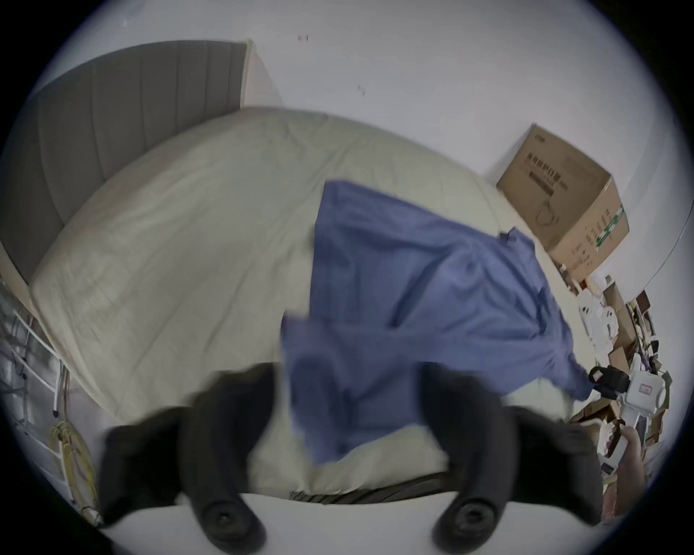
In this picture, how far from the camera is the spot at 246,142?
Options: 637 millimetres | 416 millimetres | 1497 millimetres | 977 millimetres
416 millimetres
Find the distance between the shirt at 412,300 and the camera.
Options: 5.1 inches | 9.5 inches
9.5 inches
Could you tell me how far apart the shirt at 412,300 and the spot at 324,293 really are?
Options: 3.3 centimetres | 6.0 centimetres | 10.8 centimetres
10.8 centimetres
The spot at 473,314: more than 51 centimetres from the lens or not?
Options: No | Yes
No
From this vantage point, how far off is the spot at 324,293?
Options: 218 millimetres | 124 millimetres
218 millimetres
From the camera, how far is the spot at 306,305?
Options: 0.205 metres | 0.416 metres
0.205 metres
